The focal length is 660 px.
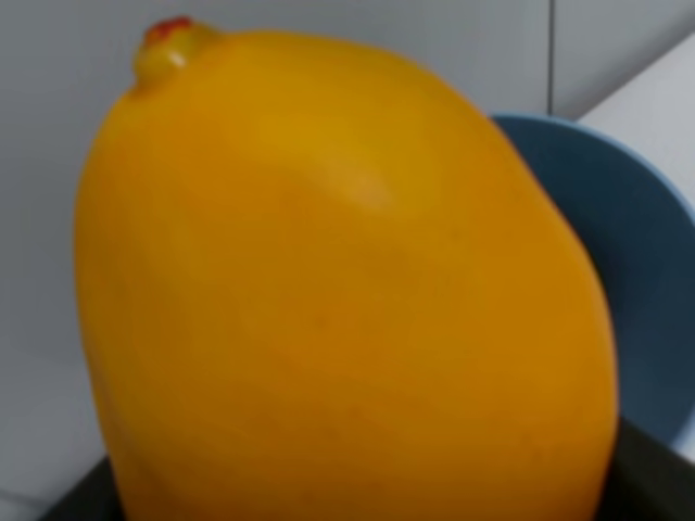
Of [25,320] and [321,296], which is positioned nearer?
[321,296]

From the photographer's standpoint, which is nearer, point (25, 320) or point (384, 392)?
point (384, 392)

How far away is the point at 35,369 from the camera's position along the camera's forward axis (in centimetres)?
36.1

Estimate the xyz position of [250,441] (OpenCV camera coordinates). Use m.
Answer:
(-0.012, 0.020, 0.076)

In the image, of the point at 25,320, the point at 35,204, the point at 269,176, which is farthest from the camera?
the point at 25,320

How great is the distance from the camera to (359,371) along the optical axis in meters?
0.074

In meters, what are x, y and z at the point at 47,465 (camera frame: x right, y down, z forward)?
(-0.174, 0.114, 0.378)

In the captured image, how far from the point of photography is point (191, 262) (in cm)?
7.2

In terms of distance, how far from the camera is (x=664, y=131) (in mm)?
435

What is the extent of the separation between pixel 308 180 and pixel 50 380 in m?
0.352

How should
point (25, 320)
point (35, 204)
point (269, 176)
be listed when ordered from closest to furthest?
1. point (269, 176)
2. point (35, 204)
3. point (25, 320)

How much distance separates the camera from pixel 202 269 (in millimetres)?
72

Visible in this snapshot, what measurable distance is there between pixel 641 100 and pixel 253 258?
17.59 inches

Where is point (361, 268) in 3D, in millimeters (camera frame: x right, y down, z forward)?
(1, 0, 72)

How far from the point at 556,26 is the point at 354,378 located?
406 millimetres

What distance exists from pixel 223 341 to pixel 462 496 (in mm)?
34

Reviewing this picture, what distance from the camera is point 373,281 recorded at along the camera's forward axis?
7.2cm

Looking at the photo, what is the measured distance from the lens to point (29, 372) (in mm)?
360

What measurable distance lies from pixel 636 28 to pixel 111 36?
1.183ft

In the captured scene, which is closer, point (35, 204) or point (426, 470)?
point (426, 470)

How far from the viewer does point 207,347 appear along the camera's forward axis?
0.074 m

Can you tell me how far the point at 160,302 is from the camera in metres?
0.074

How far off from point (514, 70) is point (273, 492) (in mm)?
404
